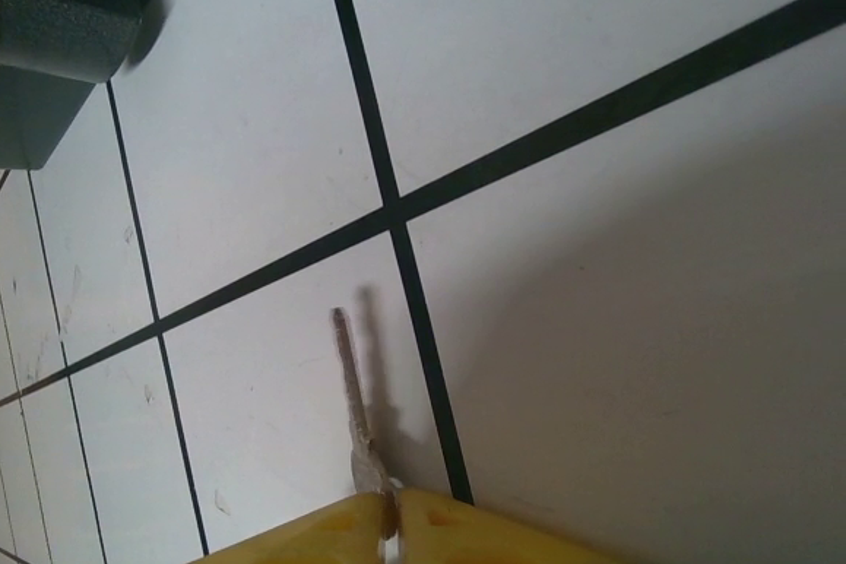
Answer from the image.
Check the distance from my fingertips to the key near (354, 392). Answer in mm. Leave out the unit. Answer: 23
